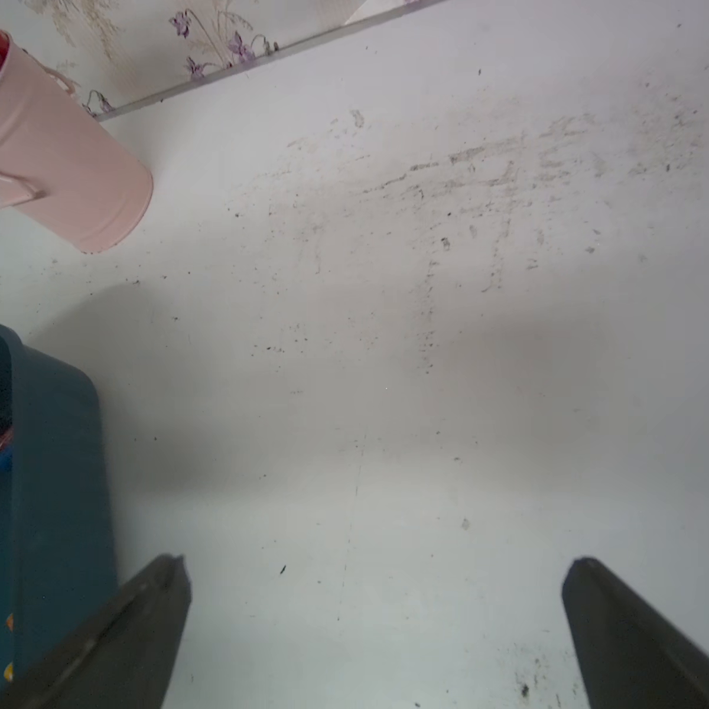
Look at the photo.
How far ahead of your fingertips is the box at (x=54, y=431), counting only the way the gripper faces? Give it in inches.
4.8
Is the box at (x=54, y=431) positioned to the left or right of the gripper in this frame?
left
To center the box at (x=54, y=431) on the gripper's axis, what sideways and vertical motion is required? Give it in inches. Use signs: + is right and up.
[-7.0, -2.0]
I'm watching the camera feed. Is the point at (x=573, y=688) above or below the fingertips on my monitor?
below
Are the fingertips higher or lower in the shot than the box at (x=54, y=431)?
lower
